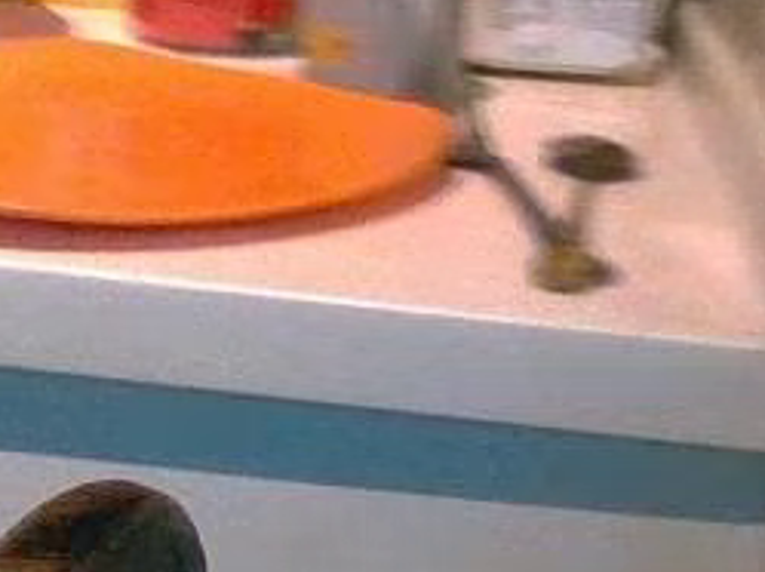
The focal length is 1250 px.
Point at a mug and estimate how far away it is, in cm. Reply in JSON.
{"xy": [373, 35], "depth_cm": 55.9}
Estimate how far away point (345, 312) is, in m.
0.38
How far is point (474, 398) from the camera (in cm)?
39.1
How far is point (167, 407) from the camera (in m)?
0.41
